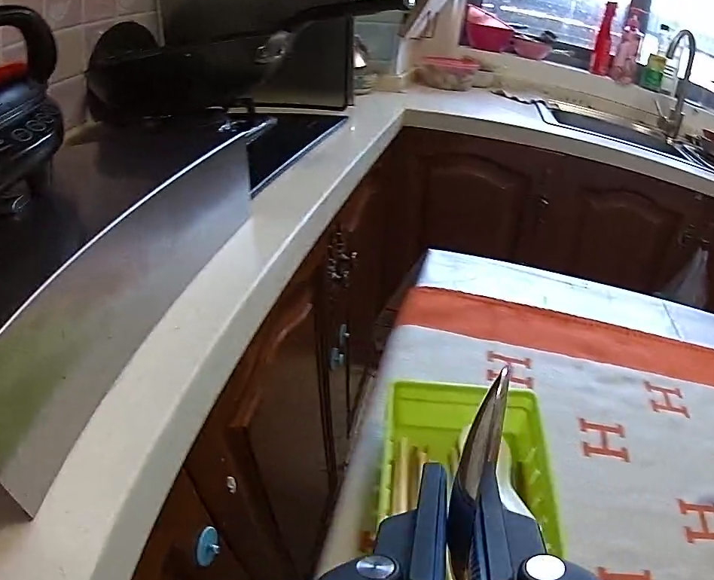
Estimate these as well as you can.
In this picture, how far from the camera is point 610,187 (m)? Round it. 0.88 metres.
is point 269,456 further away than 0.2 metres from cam Yes.
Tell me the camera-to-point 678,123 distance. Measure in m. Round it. Point 678,123 sits about 1.08 metres away.
